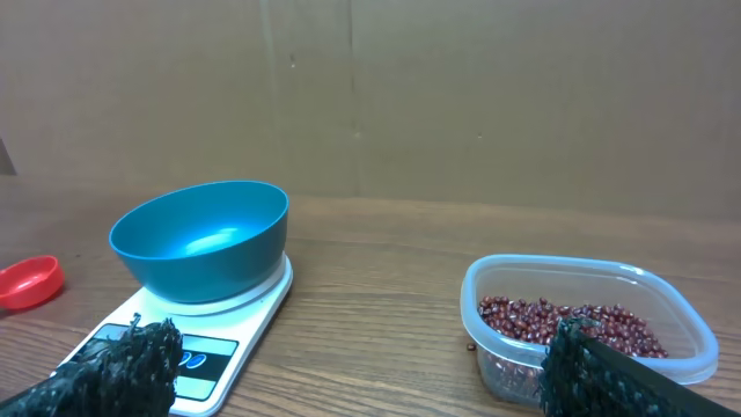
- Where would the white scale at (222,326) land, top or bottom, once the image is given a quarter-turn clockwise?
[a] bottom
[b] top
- b
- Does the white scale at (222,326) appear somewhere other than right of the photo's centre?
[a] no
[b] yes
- b
